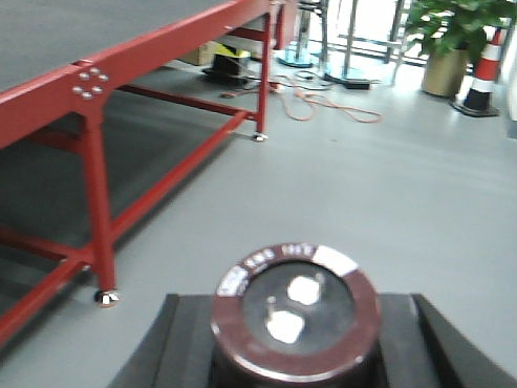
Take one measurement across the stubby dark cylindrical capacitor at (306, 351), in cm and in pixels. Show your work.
Actual size ~ 2.8 cm
Edge pixels: (217, 351), (373, 351)
Size in pixels = 373 - 217 = 156 px
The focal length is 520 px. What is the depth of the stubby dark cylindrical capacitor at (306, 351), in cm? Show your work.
Depth = focal length * actual size / size in pixels = 520 * 2.8 / 156 = 9.3 cm
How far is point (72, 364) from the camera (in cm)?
140.8
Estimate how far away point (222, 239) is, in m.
1.997
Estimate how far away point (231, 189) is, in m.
2.350
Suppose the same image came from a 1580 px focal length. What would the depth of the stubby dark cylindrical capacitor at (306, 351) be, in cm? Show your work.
Depth = focal length * actual size / size in pixels = 1580 * 2.8 / 156 = 28.4 cm
